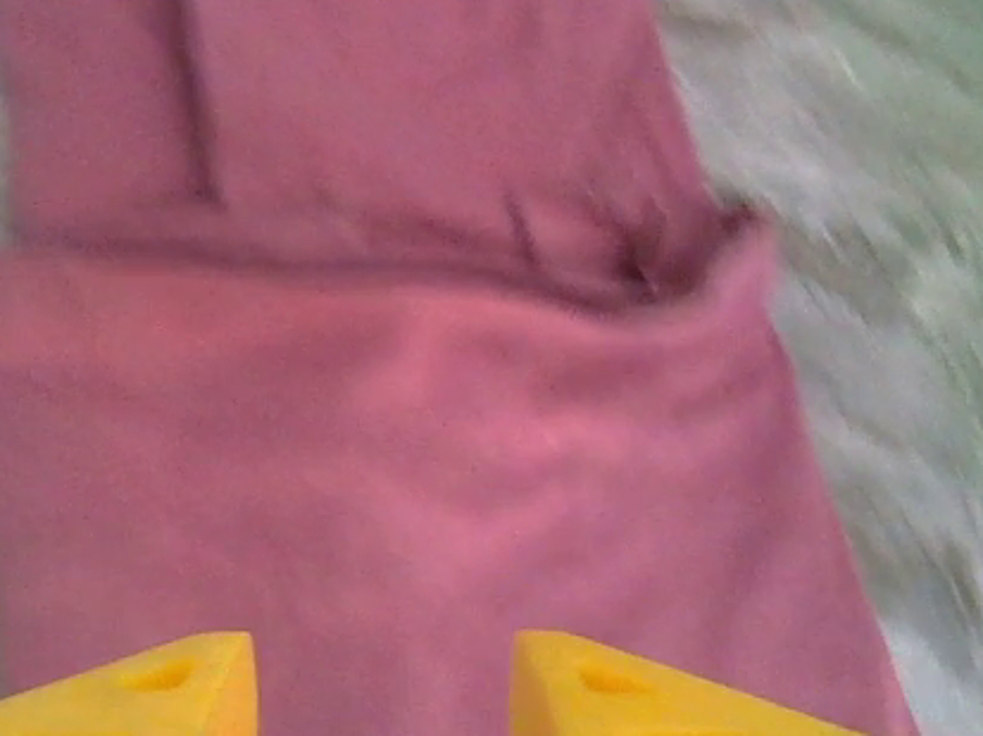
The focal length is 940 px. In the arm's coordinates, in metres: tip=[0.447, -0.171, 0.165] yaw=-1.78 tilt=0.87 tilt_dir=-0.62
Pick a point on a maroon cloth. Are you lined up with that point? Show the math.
Maroon cloth: at (396, 372)
Where the gripper would land if lowered vertically: (118, 664)
Gap right in the image: about 0.066 m
Gap up in the image: about 0.074 m
Image right, in the arm's axes = (cos(yaw), sin(yaw)) = (cos(-1.78), sin(-1.78)) = (-0.208, -0.978)
Image up, in the arm's axes = (-sin(yaw), cos(yaw)) = (0.978, -0.208)
Move = gap right * image right + gap up * image up = 0.066 * (-0.208, -0.978) + 0.074 * (0.978, -0.208) = (0.059, -0.080) m
Target = tip + move = (0.447, -0.171) + (0.059, -0.080) = (0.506, -0.251) m
Length of the move = sqrt(0.059^2 + (-0.080)^2) = 0.099 m
Lined up (within 0.02 m)? 0.099 >= 0.02, so no
